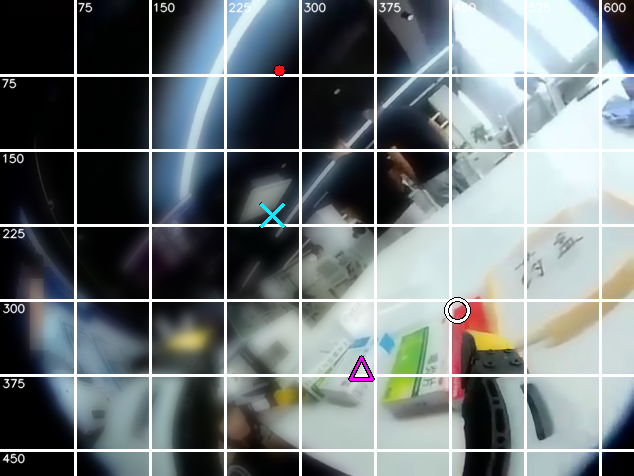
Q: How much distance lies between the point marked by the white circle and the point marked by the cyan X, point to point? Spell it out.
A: Four hundred eighty-seven centimetres.
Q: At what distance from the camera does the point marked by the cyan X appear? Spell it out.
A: Four hundred seventy-five centimetres.
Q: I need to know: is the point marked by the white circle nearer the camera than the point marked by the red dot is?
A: Yes.
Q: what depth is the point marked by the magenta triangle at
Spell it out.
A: Twenty-seven centimetres.
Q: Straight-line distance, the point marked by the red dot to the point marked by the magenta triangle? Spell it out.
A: Two hundred eighty-four centimetres.
